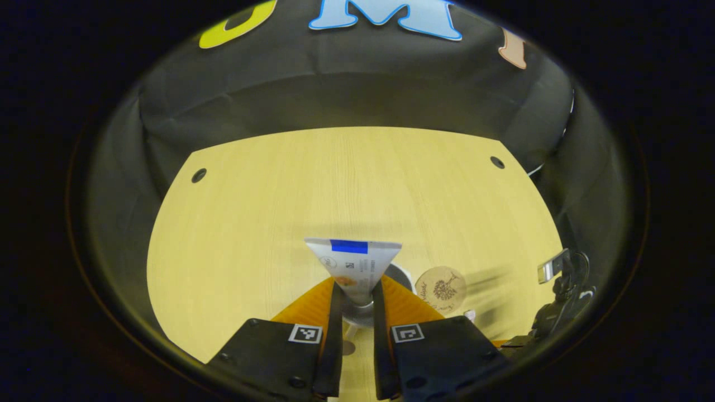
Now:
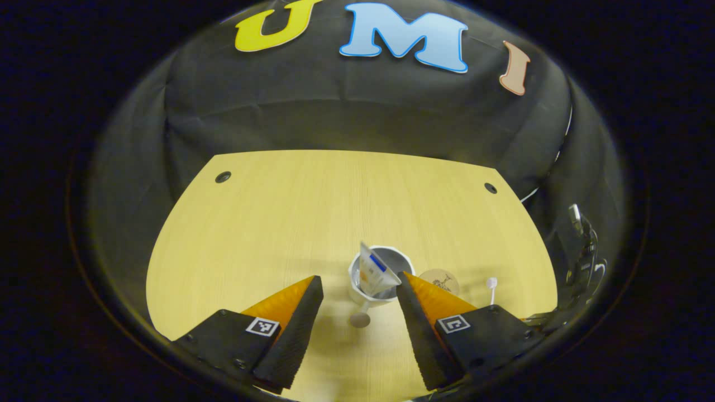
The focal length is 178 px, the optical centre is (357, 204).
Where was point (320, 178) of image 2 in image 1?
[299, 164]
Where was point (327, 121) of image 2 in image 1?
[304, 99]
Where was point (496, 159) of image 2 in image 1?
[500, 132]
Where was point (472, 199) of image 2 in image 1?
[477, 176]
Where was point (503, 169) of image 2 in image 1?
[508, 142]
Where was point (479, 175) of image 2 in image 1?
[483, 147]
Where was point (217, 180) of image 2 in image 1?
[193, 179]
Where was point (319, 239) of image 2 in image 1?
[298, 238]
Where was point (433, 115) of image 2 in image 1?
[425, 82]
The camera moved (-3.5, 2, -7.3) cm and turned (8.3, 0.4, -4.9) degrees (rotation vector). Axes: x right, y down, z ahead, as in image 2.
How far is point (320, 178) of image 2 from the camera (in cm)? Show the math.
In image 1: (299, 164)
Lens distortion: too large to triangulate
Depth: about 51.3 cm
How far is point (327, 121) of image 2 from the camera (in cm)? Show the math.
In image 1: (304, 99)
Lens distortion: too large to triangulate
Depth: about 60.6 cm
